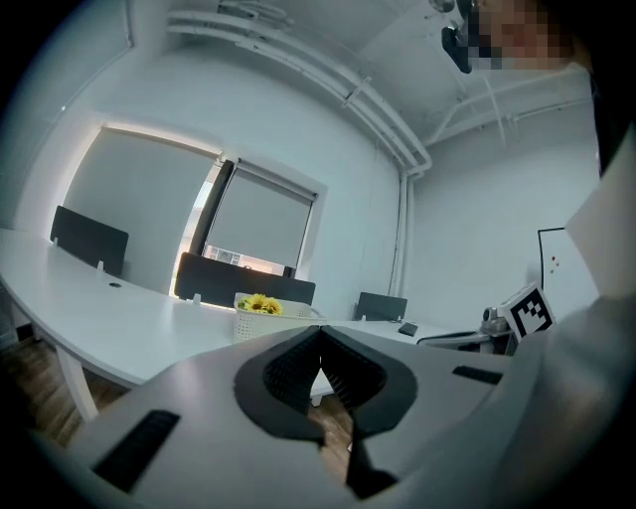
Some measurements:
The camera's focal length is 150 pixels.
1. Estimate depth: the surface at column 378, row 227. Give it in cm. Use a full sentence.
From the lens, the surface at column 378, row 227 is about 149.2 cm away.
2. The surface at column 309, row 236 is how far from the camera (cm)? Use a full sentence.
The depth of the surface at column 309, row 236 is 119.9 cm.
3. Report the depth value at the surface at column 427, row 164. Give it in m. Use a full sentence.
Seen from the camera, the surface at column 427, row 164 lies at a depth of 1.524 m.
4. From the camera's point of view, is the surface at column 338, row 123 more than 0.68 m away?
yes
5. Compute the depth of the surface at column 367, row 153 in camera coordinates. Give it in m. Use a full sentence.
The surface at column 367, row 153 appears at a camera distance of 1.486 m.
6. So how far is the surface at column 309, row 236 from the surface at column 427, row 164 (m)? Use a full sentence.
The actual distance between the surface at column 309, row 236 and the surface at column 427, row 164 is close to 1.845 m.
